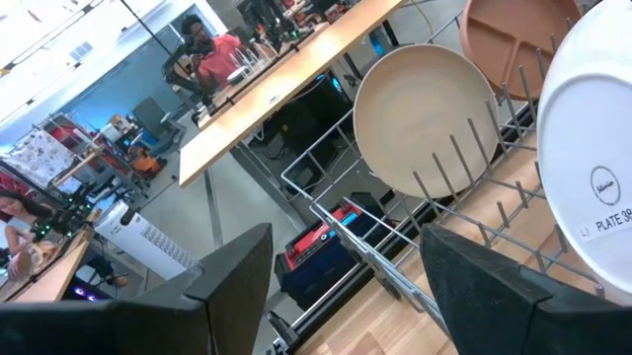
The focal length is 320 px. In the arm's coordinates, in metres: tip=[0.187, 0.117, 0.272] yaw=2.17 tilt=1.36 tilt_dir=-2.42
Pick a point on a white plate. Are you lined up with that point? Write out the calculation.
White plate: at (585, 123)
Spot straight below the gripper: below the picture
Error right in the picture: about 0.127 m
Error up in the picture: about 0.096 m
Picture right, in the arm's axes = (cos(yaw), sin(yaw)) = (cos(2.17), sin(2.17)) = (-0.564, 0.826)
Picture up, in the arm's axes = (-sin(yaw), cos(yaw)) = (-0.826, -0.564)
Move = error right * picture right + error up * picture up = 0.127 * (-0.564, 0.826) + 0.096 * (-0.826, -0.564) = (-0.151, 0.051) m
Goal = tip + move = (0.187, 0.117) + (-0.151, 0.051) = (0.036, 0.168) m
Distance to move = sqrt((-0.151)^2 + 0.051^2) = 0.159 m
Lined up (within 0.02 m)? 0.159 >= 0.02, so no
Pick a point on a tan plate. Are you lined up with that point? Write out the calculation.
Tan plate: at (425, 88)
Spot straight below the gripper: below the picture
Error right in the picture: about 0.080 m
Error up in the picture: about 0.327 m
Picture right, in the arm's axes = (cos(yaw), sin(yaw)) = (cos(2.17), sin(2.17)) = (-0.564, 0.826)
Picture up, in the arm's axes = (-sin(yaw), cos(yaw)) = (-0.826, -0.564)
Move = error right * picture right + error up * picture up = 0.080 * (-0.564, 0.826) + 0.327 * (-0.826, -0.564) = (-0.315, -0.118) m
Goal = tip + move = (0.187, 0.117) + (-0.315, -0.118) = (-0.128, -0.001) m
Distance to move = sqrt((-0.315)^2 + (-0.118)^2) = 0.336 m
Lined up (within 0.02 m)? 0.336 >= 0.02, so no
